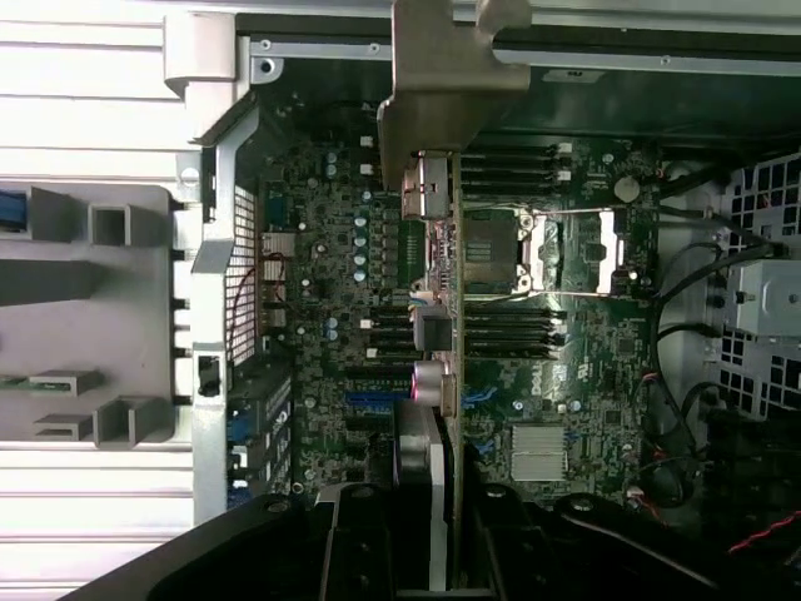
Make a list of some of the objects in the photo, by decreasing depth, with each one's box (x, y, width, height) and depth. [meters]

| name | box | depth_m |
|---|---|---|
| silver heatsink | [511, 424, 56, 58] | 0.389 |
| green computer motherboard | [260, 139, 398, 364] | 0.382 |

